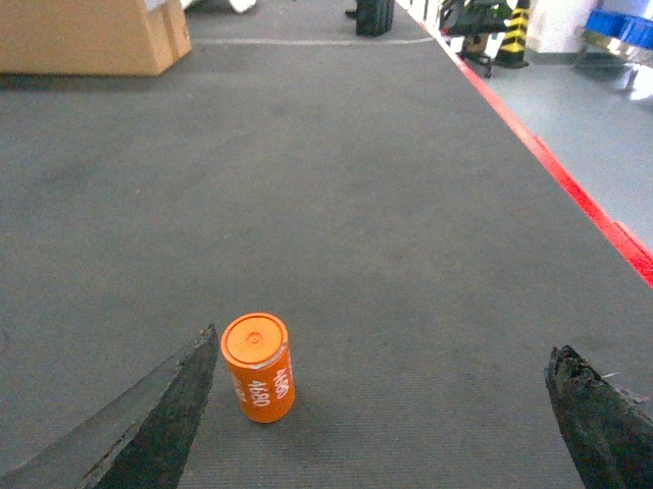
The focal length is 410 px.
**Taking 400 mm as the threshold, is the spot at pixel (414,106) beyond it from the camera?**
yes

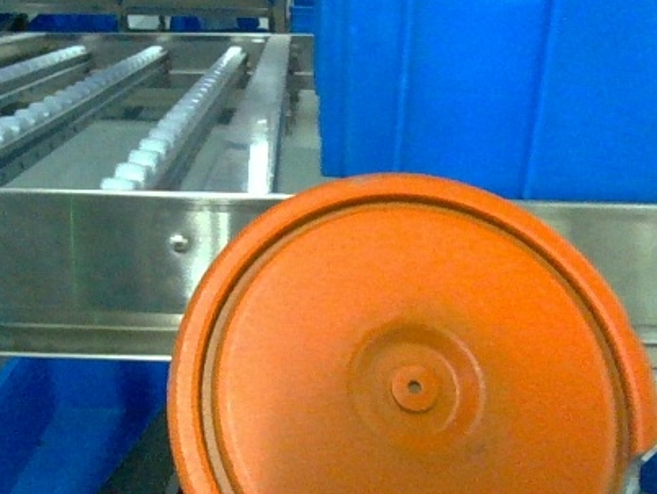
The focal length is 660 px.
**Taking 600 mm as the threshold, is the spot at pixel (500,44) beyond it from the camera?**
no

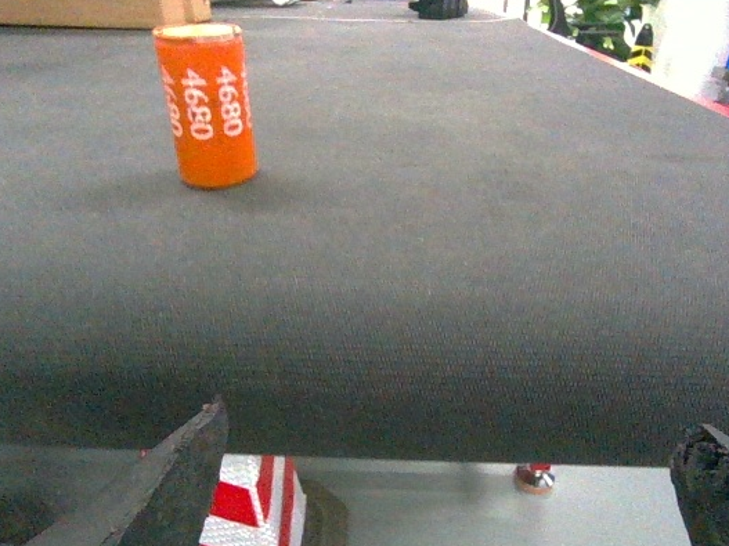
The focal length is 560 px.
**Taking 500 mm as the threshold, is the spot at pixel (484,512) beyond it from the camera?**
yes

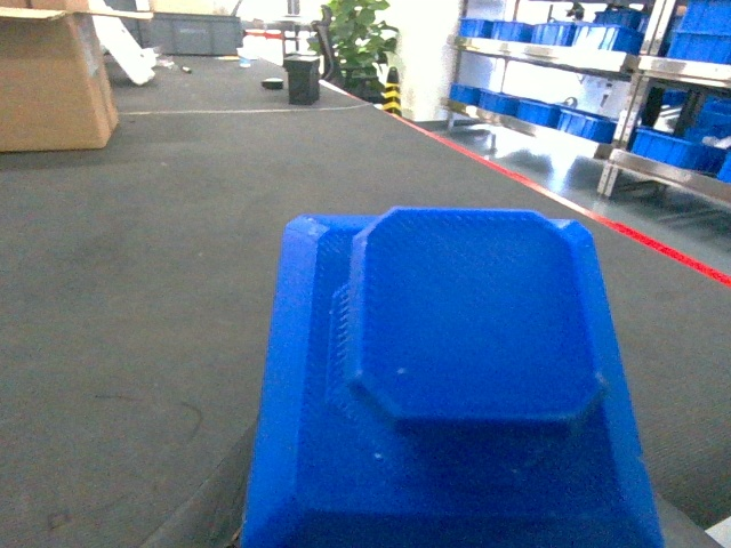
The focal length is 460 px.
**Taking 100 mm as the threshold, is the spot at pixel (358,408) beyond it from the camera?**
no

